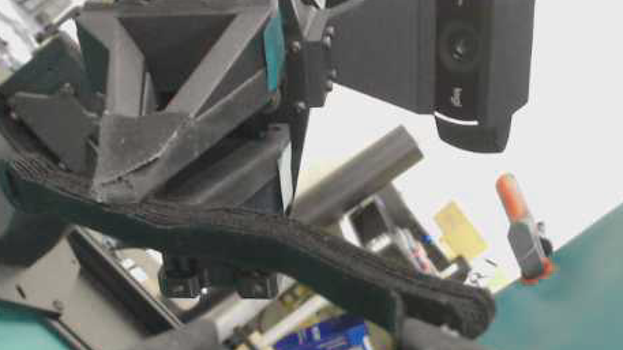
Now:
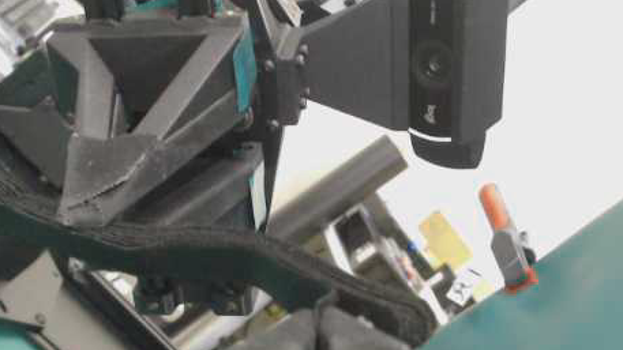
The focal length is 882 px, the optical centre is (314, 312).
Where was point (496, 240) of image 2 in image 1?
[514, 230]
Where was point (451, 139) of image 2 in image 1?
[478, 122]
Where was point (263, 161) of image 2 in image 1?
[290, 143]
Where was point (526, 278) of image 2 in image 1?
[544, 268]
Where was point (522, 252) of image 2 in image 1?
[539, 242]
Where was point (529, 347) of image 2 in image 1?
[546, 338]
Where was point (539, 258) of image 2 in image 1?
[556, 248]
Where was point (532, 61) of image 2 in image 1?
[549, 52]
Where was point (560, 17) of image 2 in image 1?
[578, 7]
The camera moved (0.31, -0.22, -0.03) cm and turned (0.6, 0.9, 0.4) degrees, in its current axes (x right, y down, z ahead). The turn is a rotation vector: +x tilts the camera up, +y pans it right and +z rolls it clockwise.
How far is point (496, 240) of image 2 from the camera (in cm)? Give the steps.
Match in image 1: (514, 230)
Lens distortion: small
With the camera's turn undone = (514, 230) rotated by (-0.6, -0.9, -0.4) degrees = (499, 238)
Shift in x = 499 - 496 = 3 px, too small to triangulate
Depth ≈ 90.1 cm
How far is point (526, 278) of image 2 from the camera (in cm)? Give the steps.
Match in image 1: (544, 268)
Lens distortion: small
With the camera's turn undone = (544, 268) rotated by (-0.6, -0.9, -0.4) degrees = (529, 276)
Shift in x = 529 - 526 = 3 px, too small to triangulate
Depth ≈ 84.3 cm
